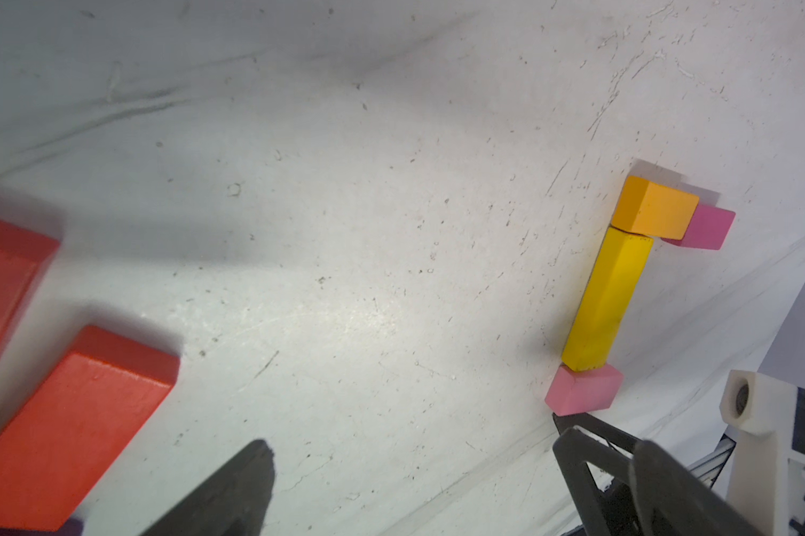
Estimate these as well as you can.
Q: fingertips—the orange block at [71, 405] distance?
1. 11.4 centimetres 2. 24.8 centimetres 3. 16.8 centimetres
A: 1.
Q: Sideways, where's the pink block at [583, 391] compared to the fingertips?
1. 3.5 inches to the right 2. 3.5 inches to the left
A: 1.
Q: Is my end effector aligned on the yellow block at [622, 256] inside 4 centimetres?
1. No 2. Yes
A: 1.
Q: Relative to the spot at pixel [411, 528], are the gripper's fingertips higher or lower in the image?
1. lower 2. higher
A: 2.
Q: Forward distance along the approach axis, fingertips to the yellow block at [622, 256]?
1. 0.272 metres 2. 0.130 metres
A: 2.
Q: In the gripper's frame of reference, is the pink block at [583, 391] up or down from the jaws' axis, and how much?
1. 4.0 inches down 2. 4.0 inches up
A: 1.
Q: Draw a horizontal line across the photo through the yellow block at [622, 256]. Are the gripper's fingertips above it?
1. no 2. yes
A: 1.
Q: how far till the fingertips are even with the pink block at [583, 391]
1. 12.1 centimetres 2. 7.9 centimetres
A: 1.
